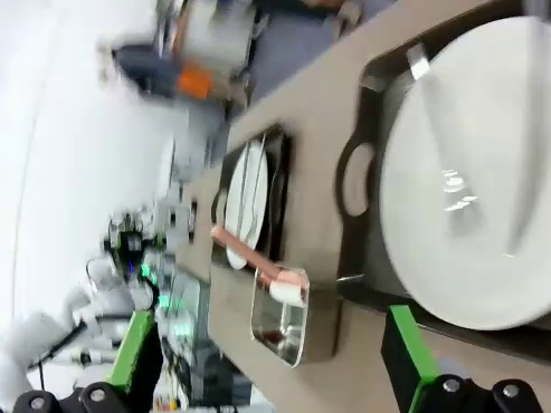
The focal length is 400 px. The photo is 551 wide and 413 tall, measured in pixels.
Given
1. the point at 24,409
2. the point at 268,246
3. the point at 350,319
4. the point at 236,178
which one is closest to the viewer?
the point at 24,409

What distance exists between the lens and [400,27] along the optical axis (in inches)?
18.27

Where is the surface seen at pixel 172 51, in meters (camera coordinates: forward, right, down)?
(3.909, -1.064, -1.602)

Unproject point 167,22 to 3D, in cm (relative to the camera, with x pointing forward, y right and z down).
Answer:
(407.2, -119.9, -203.3)

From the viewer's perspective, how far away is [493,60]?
29.7 cm

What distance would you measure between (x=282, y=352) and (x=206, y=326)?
5.137 ft

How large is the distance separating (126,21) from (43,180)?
7.246 feet

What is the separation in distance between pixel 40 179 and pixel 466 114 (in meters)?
4.790

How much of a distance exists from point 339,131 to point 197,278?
1.729m

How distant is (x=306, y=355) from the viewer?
471 mm

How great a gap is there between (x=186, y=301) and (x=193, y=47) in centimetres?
282.2

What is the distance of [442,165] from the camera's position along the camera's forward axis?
0.352m

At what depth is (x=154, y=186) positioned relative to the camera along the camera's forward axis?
4.747m

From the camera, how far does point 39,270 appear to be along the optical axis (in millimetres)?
4125

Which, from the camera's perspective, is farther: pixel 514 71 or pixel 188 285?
pixel 188 285

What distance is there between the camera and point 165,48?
13.277 feet

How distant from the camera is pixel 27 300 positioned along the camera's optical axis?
4.034 m

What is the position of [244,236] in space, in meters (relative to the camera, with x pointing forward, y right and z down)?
(0.889, -0.069, 0.065)

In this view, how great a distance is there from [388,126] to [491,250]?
0.715 feet

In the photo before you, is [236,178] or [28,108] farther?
[28,108]

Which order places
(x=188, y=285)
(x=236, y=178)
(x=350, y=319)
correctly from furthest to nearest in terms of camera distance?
(x=188, y=285) → (x=236, y=178) → (x=350, y=319)

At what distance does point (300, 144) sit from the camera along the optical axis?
0.697 meters
